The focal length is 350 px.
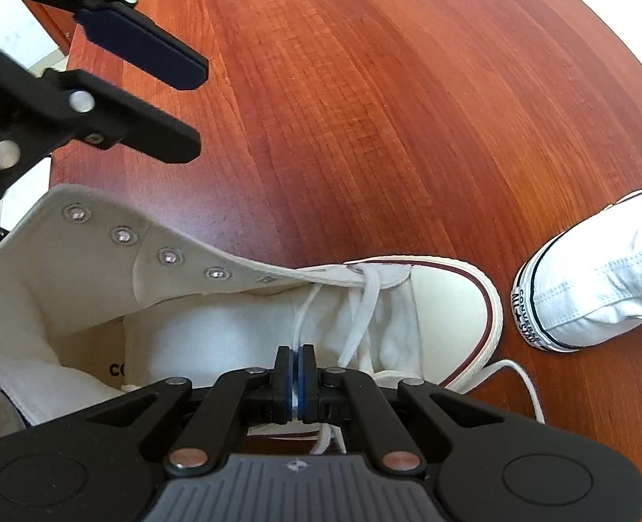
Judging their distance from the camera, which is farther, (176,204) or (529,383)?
(176,204)

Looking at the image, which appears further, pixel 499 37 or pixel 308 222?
pixel 499 37

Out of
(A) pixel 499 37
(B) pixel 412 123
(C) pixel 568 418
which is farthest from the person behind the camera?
(A) pixel 499 37

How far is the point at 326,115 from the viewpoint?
0.794ft

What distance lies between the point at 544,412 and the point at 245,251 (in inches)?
8.25

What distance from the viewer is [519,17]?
0.284 meters

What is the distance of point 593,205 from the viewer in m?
0.216

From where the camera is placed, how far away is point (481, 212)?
0.217 metres

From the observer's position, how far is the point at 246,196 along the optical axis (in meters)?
0.225

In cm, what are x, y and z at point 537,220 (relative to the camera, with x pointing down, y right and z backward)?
(-2.7, 14.7, -21.4)

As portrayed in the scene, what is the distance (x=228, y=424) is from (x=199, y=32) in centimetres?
34.7

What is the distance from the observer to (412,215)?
0.217 meters

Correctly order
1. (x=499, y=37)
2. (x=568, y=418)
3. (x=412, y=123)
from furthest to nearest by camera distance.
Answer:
(x=499, y=37), (x=412, y=123), (x=568, y=418)

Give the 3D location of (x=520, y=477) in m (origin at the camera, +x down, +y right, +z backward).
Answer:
(0.034, 0.033, -0.044)

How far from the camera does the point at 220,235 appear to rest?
0.217m

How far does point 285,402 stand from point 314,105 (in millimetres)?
215

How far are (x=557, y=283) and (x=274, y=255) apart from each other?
157 millimetres

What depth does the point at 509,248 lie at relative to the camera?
209 mm

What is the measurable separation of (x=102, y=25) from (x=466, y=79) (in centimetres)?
25.9

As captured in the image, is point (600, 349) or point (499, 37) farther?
point (499, 37)

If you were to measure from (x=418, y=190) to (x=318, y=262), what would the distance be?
0.079m

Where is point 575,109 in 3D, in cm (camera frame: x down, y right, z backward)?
(-13.5, 23.0, -24.4)

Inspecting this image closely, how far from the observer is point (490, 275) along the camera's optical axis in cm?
20.4
